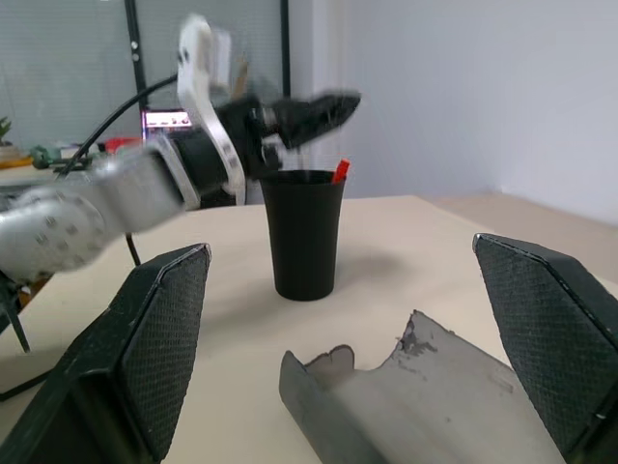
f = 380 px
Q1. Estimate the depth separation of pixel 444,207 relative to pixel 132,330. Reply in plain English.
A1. Seen from the camera, pixel 444,207 lies further off than pixel 132,330 by about 0.658 m.

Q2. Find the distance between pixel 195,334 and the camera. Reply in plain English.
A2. Relative to the camera, pixel 195,334 sits at a depth of 0.088 m.

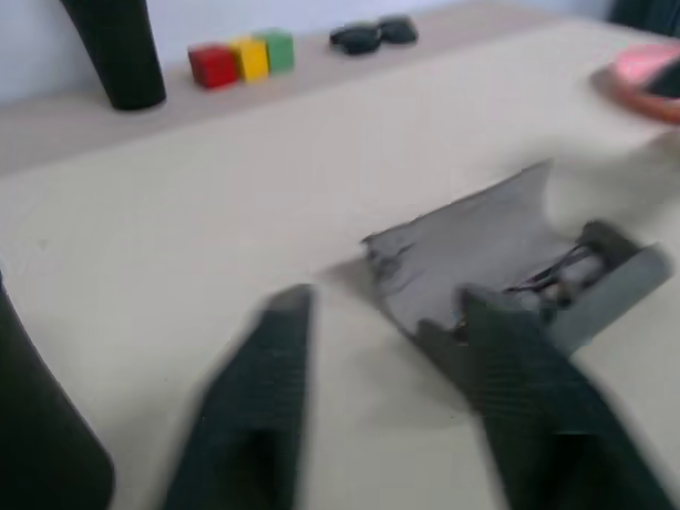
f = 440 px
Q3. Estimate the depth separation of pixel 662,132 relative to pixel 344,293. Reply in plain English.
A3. Seen from the camera, pixel 662,132 lies further off than pixel 344,293 by about 0.156 m.

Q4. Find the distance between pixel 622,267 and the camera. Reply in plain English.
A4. Relative to the camera, pixel 622,267 sits at a depth of 0.236 m.

